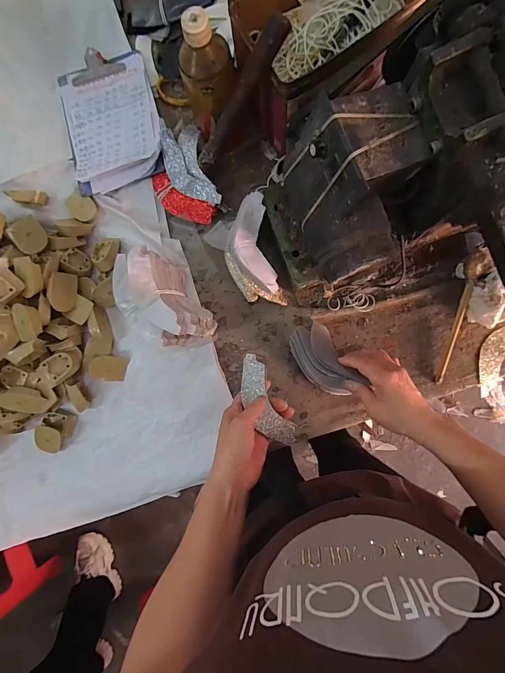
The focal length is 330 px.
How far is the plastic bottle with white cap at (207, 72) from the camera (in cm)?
43.9
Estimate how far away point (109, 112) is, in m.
0.52
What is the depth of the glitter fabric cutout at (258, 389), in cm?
43.0
